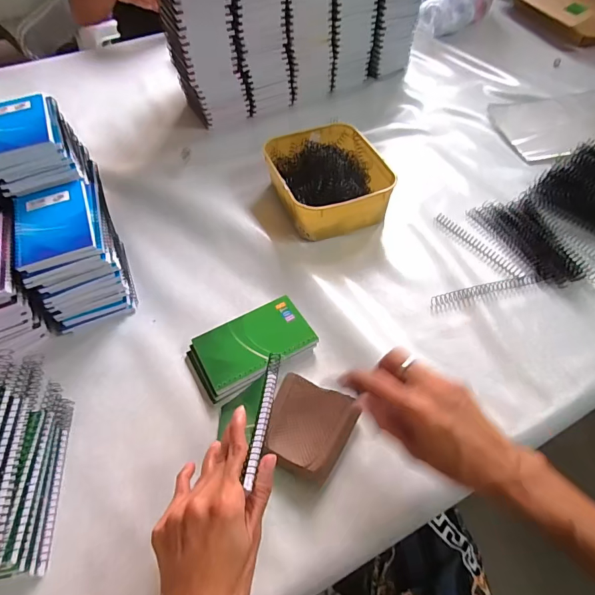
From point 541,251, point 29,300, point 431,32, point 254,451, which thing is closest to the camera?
point 254,451

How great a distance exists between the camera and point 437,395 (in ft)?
1.029

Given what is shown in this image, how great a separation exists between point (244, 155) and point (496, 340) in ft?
2.102

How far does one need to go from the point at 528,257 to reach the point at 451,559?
0.395m

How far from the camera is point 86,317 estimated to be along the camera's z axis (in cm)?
51.7

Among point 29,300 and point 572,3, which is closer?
point 29,300

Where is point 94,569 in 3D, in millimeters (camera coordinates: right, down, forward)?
(-177, 238, 352)

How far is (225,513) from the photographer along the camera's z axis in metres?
0.277

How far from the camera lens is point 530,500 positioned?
280 millimetres

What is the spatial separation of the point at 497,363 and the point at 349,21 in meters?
0.720

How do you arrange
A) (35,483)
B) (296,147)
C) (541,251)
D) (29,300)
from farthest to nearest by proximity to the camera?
(296,147)
(541,251)
(29,300)
(35,483)

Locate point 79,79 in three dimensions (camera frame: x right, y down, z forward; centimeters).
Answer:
(-50.6, -50.6, 93.5)

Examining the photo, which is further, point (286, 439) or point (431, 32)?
point (431, 32)

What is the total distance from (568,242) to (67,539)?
69.0 centimetres

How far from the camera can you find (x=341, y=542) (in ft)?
1.188

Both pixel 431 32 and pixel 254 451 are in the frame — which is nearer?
pixel 254 451

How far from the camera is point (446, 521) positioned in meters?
0.479

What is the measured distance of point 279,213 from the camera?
628 mm

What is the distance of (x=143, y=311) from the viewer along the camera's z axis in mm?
534

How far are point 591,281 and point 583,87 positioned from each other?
24.65 inches

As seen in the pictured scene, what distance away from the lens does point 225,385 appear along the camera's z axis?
0.444 metres

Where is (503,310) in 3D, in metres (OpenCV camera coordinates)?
(0.260, 0.016, 0.510)

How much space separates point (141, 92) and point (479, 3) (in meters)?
0.875
